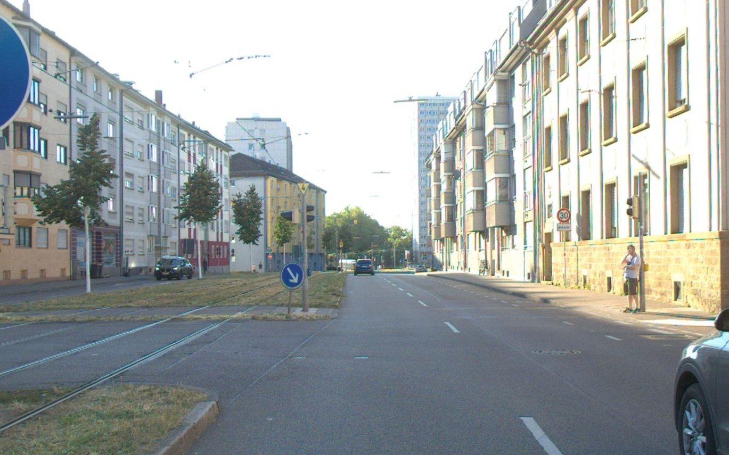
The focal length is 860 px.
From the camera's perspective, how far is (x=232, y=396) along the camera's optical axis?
8992 mm

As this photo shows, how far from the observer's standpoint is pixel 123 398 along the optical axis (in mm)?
8464

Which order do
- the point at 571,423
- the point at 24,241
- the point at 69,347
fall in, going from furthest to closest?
the point at 24,241
the point at 69,347
the point at 571,423

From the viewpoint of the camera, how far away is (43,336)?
16.3 m

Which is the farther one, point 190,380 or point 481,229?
point 481,229

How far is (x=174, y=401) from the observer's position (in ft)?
26.6

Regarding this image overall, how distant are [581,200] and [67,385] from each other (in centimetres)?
2857

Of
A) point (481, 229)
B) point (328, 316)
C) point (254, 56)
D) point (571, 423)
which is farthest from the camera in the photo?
point (481, 229)

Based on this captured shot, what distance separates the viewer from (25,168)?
2050 inches

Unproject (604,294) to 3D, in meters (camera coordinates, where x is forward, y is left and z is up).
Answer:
(30.43, -8.56, -2.26)

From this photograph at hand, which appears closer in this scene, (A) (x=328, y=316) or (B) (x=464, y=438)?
(B) (x=464, y=438)

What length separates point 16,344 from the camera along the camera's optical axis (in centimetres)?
1480

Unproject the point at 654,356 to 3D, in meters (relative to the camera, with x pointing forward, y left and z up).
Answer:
(12.75, -4.34, -1.85)

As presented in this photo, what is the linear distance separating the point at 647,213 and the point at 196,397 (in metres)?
22.6

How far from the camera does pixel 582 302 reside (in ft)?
90.7

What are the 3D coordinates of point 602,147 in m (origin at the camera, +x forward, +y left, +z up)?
(32.11, -8.93, 2.86)

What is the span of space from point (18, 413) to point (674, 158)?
2110 cm

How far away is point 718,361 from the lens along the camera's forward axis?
5.38 m

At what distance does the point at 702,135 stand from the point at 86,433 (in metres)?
20.0

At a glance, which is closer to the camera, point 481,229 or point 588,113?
point 588,113

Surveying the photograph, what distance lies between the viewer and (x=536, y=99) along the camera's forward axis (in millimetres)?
42589

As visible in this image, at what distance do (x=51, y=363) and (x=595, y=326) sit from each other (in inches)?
465

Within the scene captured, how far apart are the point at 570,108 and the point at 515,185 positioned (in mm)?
13862
